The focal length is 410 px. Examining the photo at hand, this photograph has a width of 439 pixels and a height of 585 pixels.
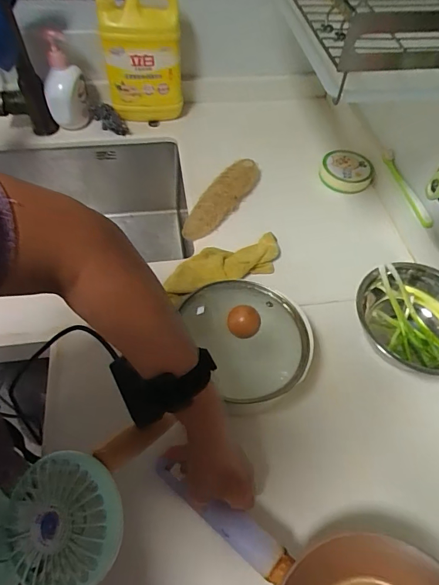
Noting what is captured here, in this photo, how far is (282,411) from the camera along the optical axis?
20.49 inches

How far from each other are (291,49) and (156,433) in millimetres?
865

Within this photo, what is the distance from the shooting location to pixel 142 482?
45.5 cm

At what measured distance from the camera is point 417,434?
0.532 m

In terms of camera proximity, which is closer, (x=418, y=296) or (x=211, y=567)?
(x=211, y=567)

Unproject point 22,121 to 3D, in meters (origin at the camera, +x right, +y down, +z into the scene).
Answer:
(-0.402, -0.351, 0.827)

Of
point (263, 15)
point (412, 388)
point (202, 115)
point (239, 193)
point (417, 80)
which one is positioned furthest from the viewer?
point (202, 115)

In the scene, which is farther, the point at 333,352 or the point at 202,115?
the point at 202,115

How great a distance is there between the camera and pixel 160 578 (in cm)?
43.3

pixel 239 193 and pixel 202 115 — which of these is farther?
pixel 202 115

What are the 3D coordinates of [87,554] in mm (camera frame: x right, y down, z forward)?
(-78, 154, 238)

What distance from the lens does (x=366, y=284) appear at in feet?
1.925

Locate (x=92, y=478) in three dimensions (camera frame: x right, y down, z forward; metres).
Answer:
(-0.079, 0.116, 0.252)

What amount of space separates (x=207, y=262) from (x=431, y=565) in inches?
17.80

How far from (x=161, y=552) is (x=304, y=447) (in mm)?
204

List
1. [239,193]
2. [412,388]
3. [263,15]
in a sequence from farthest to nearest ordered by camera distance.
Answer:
[263,15] > [239,193] > [412,388]

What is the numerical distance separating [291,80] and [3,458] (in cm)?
93.4

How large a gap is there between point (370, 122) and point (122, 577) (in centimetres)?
102.0

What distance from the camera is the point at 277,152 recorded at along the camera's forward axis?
0.963 m

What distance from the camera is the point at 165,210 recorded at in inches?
39.91

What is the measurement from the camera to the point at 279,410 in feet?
1.707

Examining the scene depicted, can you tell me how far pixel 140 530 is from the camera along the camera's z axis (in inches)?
17.58

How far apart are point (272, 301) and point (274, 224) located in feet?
1.413
